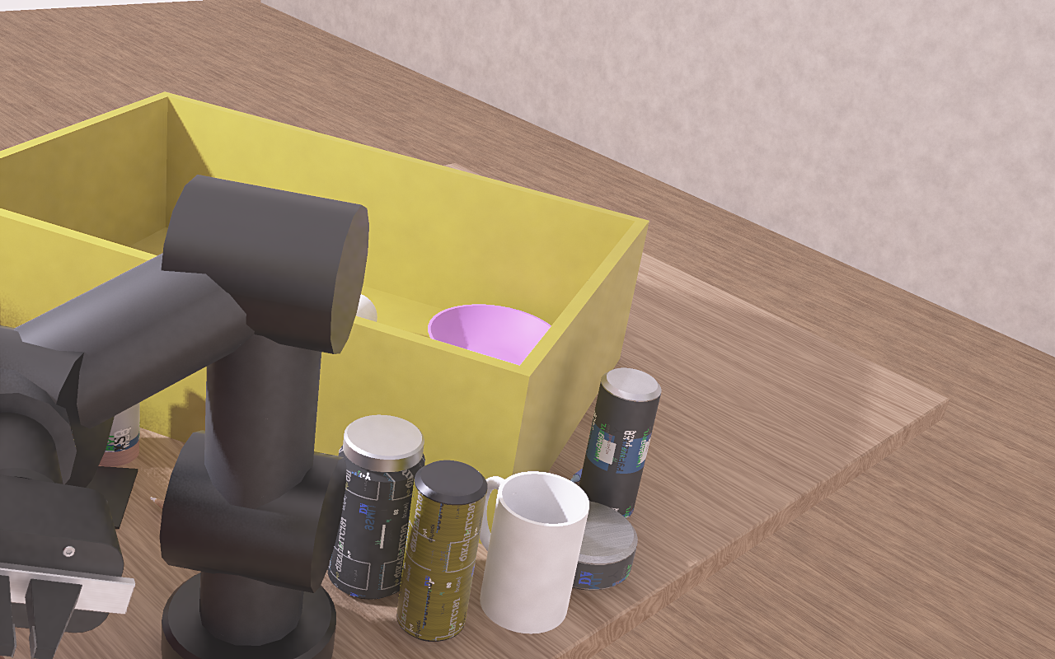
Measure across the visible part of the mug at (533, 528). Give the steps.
Real span ≈ 12.3 cm
Opposite edges: (521, 632), (540, 472)
Apparent span = √((540 - 521)² + (632 - 472)²) = 161 px
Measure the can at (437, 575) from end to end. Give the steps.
Real span ≈ 14.0 cm
Opposite edges: (428, 641), (454, 460)
Apparent span = √((454 - 428)² + (641 - 460)²) = 183 px
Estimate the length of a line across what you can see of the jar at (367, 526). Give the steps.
Real span ≈ 14.3 cm
Opposite edges: (354, 596), (390, 416)
Apparent span = √((390 - 354)² + (596 - 416)²) = 184 px
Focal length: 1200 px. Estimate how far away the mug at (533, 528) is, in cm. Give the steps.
Distance = focal length · real span / apparent span = 1200 · 12.3 / 161 = 91.7 cm
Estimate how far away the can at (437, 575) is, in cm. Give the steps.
Distance = focal length · real span / apparent span = 1200 · 14.0 / 183 = 91.8 cm
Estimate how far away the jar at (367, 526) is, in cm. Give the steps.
Distance = focal length · real span / apparent span = 1200 · 14.3 / 184 = 93.3 cm
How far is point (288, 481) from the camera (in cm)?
76.6
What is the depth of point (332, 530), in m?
0.826
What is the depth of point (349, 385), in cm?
99.6
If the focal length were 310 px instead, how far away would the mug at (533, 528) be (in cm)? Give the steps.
Distance = focal length · real span / apparent span = 310 · 12.3 / 161 = 23.7 cm
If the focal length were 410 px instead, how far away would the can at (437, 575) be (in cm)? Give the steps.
Distance = focal length · real span / apparent span = 410 · 14.0 / 183 = 31.4 cm
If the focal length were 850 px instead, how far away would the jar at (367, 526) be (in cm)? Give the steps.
Distance = focal length · real span / apparent span = 850 · 14.3 / 184 = 66.1 cm
